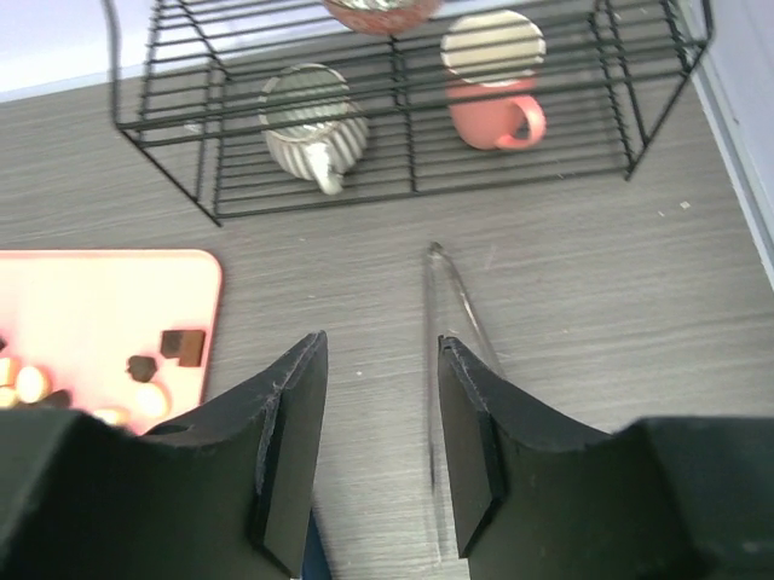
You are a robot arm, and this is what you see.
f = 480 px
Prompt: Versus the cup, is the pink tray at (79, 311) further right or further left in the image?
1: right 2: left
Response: 2

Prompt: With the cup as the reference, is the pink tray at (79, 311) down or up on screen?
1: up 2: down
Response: 2

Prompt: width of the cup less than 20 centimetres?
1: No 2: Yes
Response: 2

